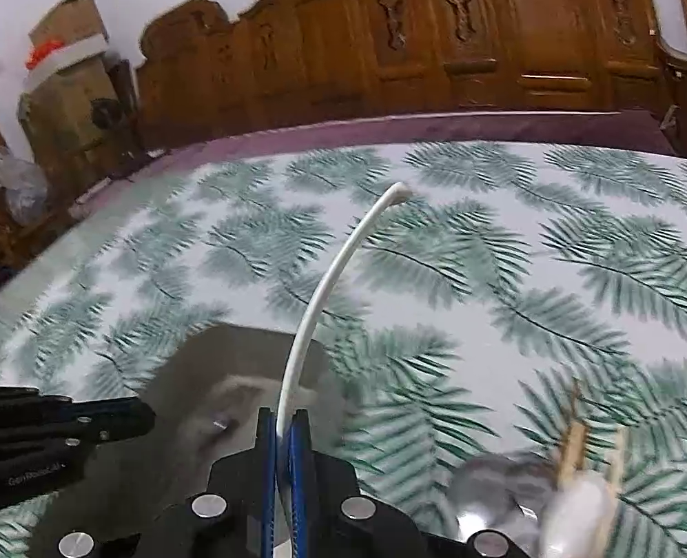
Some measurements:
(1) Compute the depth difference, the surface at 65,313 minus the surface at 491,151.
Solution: -7.8 cm
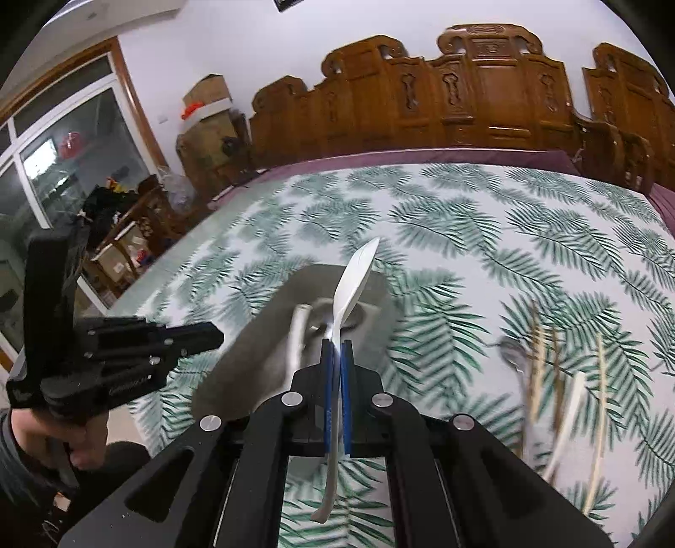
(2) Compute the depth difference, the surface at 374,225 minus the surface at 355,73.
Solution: -64.9 cm
